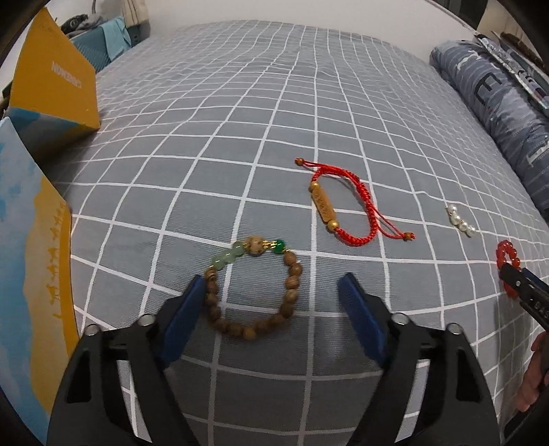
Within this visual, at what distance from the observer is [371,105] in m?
0.283

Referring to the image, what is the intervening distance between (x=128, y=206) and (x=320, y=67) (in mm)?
478

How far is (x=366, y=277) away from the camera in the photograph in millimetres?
120

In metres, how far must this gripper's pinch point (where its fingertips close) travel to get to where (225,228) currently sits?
0.045

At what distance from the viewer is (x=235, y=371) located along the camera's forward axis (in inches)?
3.54

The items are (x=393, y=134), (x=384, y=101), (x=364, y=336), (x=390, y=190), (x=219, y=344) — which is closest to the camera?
(x=364, y=336)

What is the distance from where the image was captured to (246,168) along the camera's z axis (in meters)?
0.166

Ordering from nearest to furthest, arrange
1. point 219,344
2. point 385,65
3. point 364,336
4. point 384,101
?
point 364,336
point 219,344
point 384,101
point 385,65

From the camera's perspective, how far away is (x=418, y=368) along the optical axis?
0.087m

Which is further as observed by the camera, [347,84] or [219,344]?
[347,84]

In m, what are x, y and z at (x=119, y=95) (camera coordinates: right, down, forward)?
(-0.327, -0.277, 0.296)

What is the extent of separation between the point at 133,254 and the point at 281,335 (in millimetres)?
107

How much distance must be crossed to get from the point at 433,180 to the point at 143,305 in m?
0.290

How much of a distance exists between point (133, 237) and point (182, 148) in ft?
0.321

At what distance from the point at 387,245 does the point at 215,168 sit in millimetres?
145

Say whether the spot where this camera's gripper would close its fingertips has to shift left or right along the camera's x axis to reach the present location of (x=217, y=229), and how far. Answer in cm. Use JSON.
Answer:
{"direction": "left", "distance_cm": 3.6}

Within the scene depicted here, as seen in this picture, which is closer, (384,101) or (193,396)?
(193,396)

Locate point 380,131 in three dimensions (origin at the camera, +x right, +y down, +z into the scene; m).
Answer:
(0.139, -0.122, 0.230)

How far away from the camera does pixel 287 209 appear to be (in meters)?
0.145

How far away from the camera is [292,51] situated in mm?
458

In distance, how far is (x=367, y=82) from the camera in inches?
14.37

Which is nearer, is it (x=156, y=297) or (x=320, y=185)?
(x=156, y=297)

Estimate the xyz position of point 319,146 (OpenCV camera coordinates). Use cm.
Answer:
(4.5, -7.7, 19.3)

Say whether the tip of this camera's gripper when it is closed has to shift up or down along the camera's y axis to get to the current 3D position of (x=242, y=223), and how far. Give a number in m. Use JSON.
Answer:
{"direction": "up", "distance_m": 0.036}

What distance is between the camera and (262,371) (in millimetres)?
90

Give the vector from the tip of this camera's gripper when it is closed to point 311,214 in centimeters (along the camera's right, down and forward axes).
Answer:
(2.6, -4.2, 1.3)

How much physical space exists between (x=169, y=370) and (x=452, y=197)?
295mm
